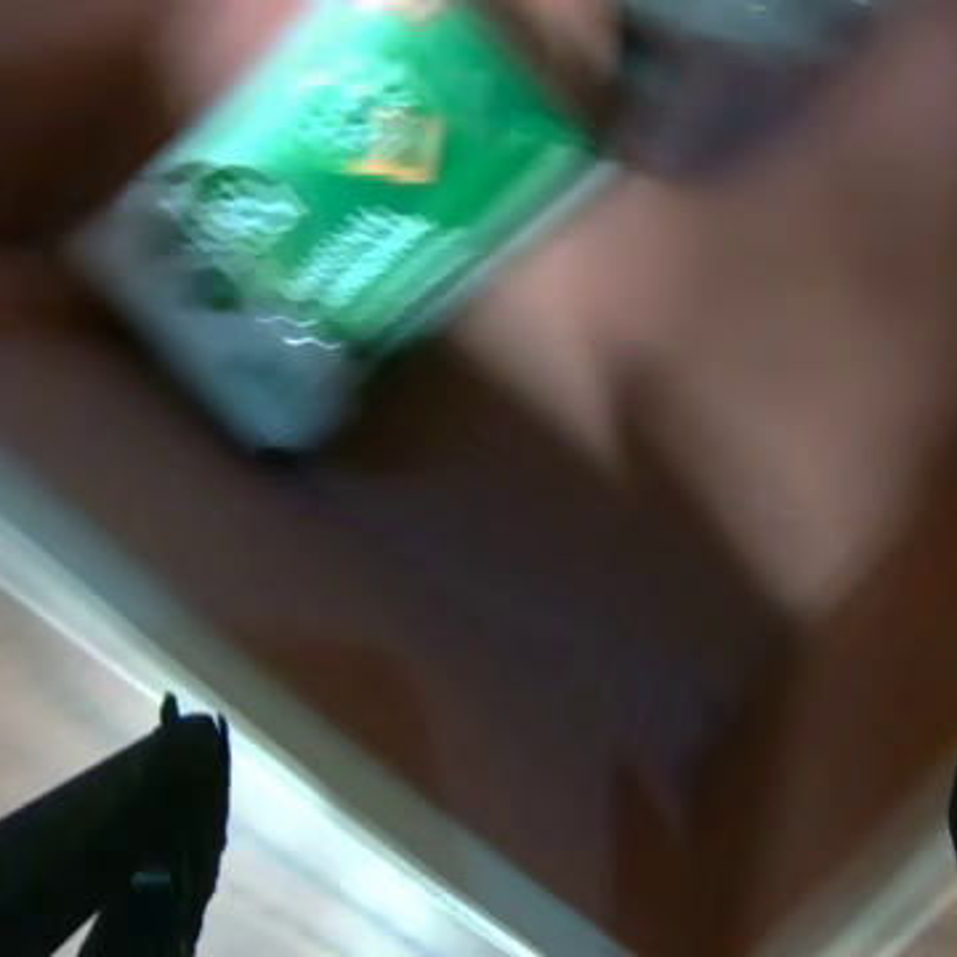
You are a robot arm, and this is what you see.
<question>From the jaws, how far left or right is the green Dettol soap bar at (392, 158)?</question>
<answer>About 0.037 m left.</answer>
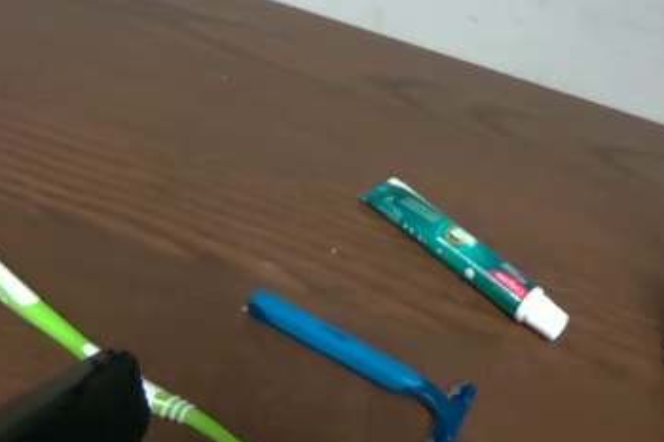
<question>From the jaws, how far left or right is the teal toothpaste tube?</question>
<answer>About 0.036 m right.</answer>
